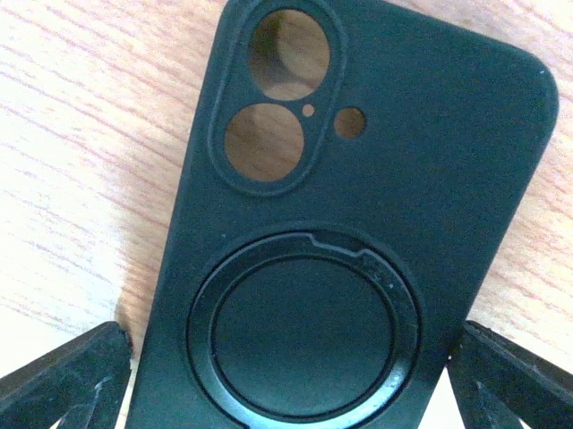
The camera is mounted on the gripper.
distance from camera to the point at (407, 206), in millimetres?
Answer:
77 millimetres
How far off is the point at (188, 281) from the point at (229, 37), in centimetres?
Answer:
5.3 centimetres
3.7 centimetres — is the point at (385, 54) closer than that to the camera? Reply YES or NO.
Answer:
NO
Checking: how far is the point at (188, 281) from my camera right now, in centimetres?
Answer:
8.1 centimetres
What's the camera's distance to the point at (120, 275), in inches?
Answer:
3.7 inches
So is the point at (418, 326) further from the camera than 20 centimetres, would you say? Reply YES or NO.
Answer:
NO
